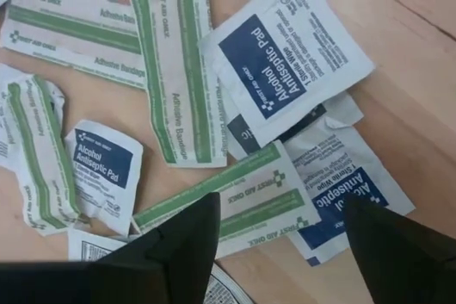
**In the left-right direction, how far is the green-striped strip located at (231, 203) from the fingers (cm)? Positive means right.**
-2.2

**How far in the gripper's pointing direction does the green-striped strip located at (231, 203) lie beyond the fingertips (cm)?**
1.2

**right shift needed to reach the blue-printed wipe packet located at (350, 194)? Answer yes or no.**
Yes

